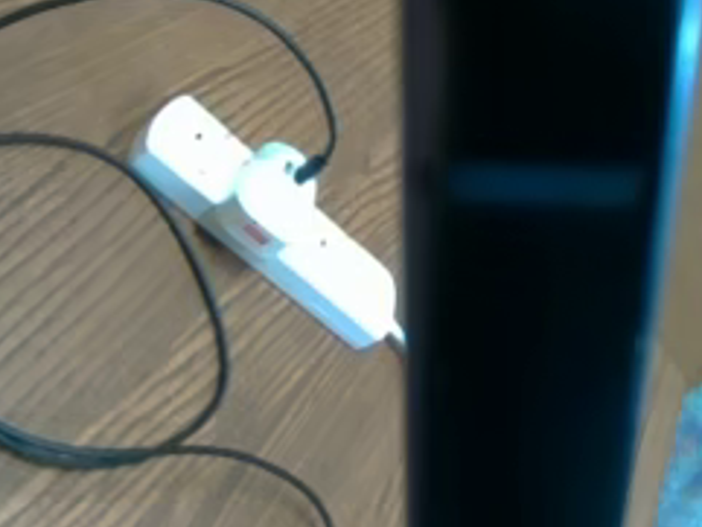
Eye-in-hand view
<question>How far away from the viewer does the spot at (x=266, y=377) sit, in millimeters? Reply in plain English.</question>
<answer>The depth is 594 mm.</answer>
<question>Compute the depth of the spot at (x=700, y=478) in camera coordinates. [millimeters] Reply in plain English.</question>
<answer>1099 mm.</answer>
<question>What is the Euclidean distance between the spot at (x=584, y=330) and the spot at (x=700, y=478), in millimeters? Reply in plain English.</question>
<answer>It's about 1160 mm.</answer>
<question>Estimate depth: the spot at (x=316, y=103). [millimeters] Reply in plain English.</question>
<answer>743 mm.</answer>
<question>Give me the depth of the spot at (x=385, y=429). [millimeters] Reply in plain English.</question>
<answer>Approximately 650 mm.</answer>
